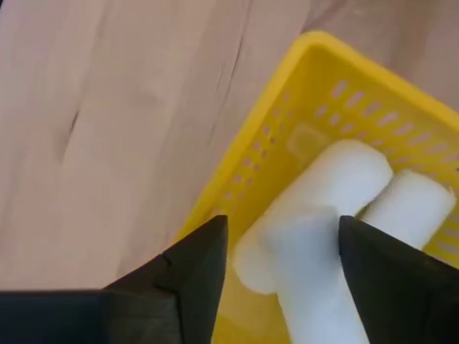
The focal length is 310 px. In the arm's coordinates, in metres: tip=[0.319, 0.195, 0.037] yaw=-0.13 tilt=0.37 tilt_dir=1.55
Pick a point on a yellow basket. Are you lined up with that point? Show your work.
Yellow basket: at (333, 98)
Going straight down, the gripper lands at: (287, 223)
Gap right in the image ≈ 0.018 m
Gap up in the image ≈ 0.049 m
Image right, in the arm's axes = (cos(yaw), sin(yaw)) = (cos(-0.13), sin(-0.13)) = (0.992, -0.130)
Image up, in the arm's axes = (-sin(yaw), cos(yaw)) = (0.130, 0.992)
Move = gap right · image right + gap up · image up = 0.018 · (0.992, -0.130) + 0.049 · (0.130, 0.992) = (0.024, 0.046) m
Target = tip + move = (0.319, 0.195) + (0.024, 0.046) = (0.343, 0.241) m
Distance to move = √(0.024² + 0.046²) = 0.052 m
Lined up (within 0.02 m)? 0.052 ≥ 0.02, so no
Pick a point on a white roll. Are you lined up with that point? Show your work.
White roll: at (411, 208)
Going straight down, the gripper lands at: (287, 223)
Gap right in the image ≈ 0.051 m
Gap up in the image ≈ 0.005 m
Image right, in the arm's axes = (cos(yaw), sin(yaw)) = (cos(-0.13), sin(-0.13)) = (0.992, -0.130)
Image up, in the arm's axes = (-sin(yaw), cos(yaw)) = (0.130, 0.992)
Move = gap right · image right + gap up · image up = 0.051 · (0.992, -0.130) + 0.005 · (0.130, 0.992) = (0.051, -0.002) m
Target = tip + move = (0.319, 0.195) + (0.051, -0.002) = (0.370, 0.193) m
Distance to move = √(0.051² + (-0.002)²) = 0.051 m
Lined up (within 0.02 m)? 0.051 ≥ 0.02, so no
